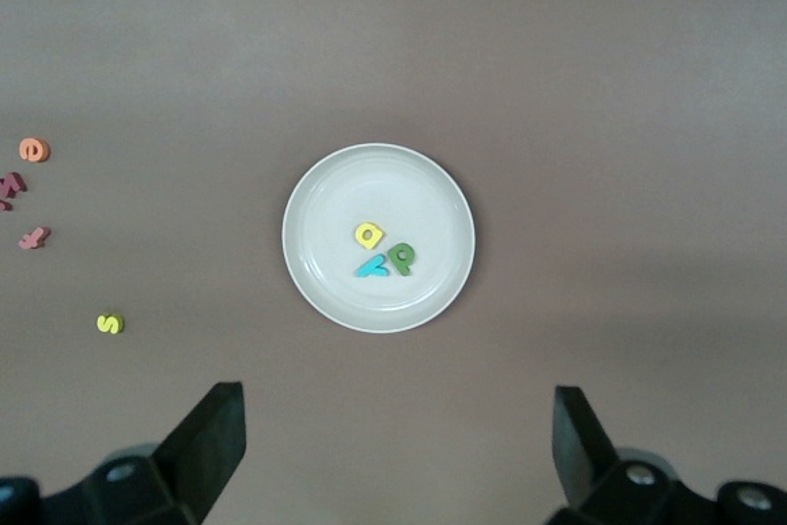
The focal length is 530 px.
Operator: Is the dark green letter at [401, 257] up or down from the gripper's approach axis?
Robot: Go down.
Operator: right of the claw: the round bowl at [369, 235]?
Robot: No.
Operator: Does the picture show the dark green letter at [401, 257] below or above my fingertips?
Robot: In the picture, the dark green letter at [401, 257] is above the fingertips.
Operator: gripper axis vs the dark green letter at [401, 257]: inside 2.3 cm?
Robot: No.
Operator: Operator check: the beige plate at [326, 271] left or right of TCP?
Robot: The answer is left.
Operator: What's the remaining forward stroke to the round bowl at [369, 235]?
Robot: The round bowl at [369, 235] is 39.3 cm ahead.
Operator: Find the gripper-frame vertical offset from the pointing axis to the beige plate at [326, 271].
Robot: It's 5.6 cm down in the gripper's frame.
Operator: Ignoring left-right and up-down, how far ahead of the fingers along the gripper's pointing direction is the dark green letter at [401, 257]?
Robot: Estimated 39.0 cm.
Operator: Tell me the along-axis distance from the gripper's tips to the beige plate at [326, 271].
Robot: Roughly 39.5 cm ahead of the tips.
